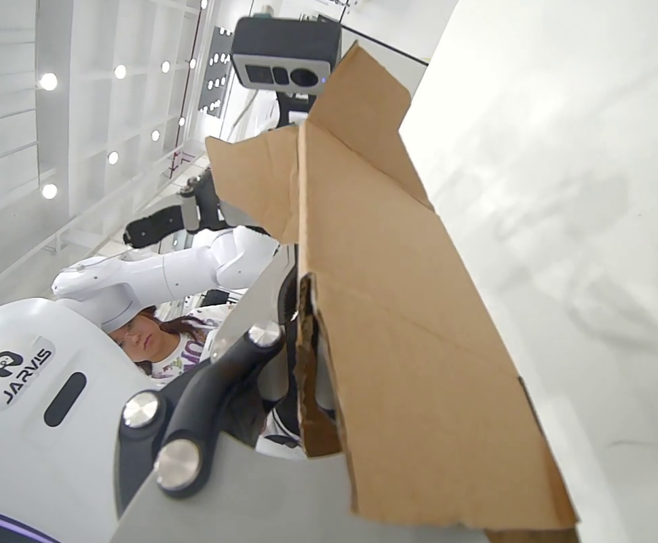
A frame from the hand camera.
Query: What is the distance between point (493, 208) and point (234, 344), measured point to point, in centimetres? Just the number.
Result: 34
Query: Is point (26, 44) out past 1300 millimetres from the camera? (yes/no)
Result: yes
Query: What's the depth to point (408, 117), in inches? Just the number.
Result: 25
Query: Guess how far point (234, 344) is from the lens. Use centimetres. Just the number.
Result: 8
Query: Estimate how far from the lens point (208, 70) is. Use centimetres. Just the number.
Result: 578
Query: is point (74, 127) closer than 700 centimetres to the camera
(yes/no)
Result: yes
